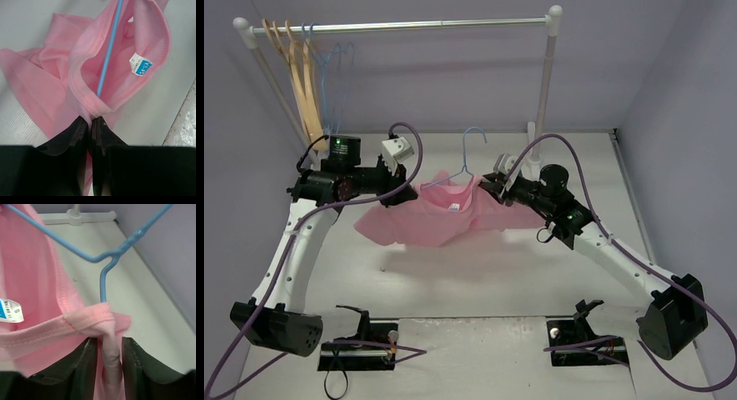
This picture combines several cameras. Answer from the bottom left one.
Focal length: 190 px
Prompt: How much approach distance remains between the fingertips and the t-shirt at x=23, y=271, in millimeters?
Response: about 81 mm

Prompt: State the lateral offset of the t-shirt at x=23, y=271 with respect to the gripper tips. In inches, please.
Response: left 3.5 in

